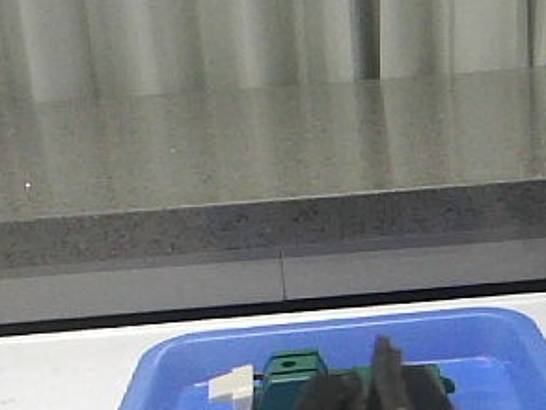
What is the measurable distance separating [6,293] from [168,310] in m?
0.126

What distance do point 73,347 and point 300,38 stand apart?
746 millimetres

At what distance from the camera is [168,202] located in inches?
29.20

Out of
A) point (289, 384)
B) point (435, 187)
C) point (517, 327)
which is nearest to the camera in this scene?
point (289, 384)

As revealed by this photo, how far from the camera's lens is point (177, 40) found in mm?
1356

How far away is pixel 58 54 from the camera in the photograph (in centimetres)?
135.8

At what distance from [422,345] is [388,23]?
77.0 centimetres

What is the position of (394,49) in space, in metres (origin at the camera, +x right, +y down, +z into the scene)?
(0.175, -0.225, 1.314)

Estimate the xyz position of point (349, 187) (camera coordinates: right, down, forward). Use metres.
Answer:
(0.062, -0.014, 0.736)

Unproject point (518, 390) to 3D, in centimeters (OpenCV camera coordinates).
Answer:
(15.5, 11.7, 56.2)

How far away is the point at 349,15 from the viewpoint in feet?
4.252

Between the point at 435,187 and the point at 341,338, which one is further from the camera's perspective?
the point at 435,187

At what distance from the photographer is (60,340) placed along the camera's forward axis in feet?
2.416

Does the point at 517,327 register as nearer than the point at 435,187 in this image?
Yes

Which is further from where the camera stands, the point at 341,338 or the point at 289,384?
the point at 341,338

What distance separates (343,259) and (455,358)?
0.148 meters

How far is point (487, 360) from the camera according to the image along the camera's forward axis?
2.001ft

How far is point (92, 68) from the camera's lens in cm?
138.4

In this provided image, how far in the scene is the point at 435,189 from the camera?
70.9cm

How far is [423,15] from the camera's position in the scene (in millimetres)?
1316

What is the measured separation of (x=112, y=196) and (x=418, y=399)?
68.6 cm

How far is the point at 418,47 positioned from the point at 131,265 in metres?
0.723

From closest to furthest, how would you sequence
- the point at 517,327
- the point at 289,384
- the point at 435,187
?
1. the point at 289,384
2. the point at 517,327
3. the point at 435,187
